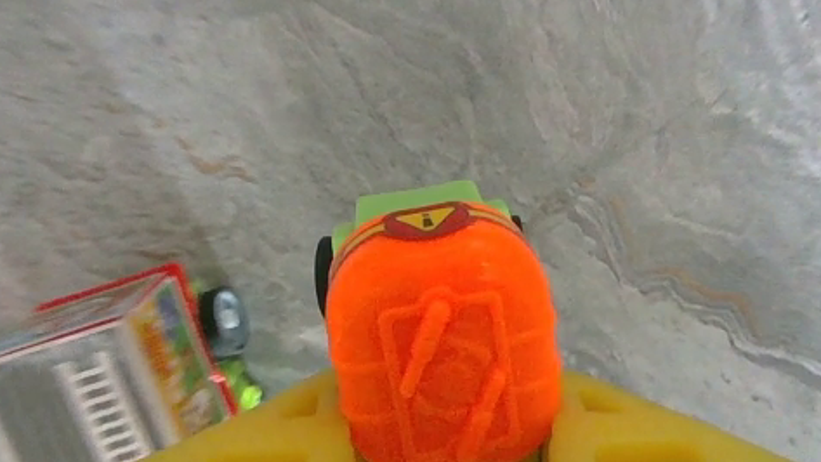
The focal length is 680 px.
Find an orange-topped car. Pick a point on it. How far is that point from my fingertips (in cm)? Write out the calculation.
Where the fingertips would meet: at (452, 410), depth: about 9.3 cm
Orange-topped car: at (443, 353), depth: about 7.1 cm
Forward = object depth - fingertip depth = 7.1 - 9.3 = -2.2 cm
Right of the fingertips: about -0.1 cm
Down from the fingertips: about -1.4 cm
Distance = sqrt(forward^2 + right^2 + down^2) = sqrt((-2.2)^2 + (-0.1)^2 + (-1.4)^2) = 2.6 cm
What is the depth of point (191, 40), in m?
0.13
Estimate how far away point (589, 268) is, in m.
0.13
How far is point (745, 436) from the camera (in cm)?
13.8
